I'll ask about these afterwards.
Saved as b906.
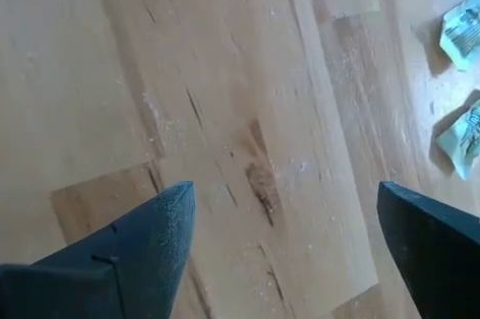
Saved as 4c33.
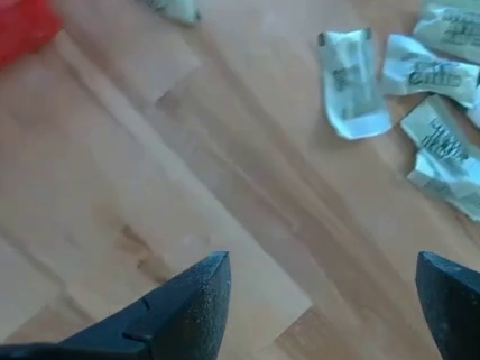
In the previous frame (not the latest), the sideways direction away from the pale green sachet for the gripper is left.
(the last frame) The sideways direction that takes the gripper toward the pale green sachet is right.
